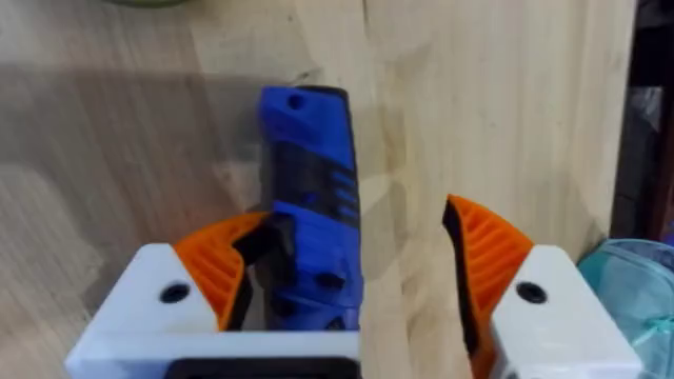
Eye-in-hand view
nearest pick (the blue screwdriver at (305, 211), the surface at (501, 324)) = surface at (501, 324)
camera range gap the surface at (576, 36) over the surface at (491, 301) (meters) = 0.211
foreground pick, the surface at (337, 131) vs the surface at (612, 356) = surface at (612, 356)
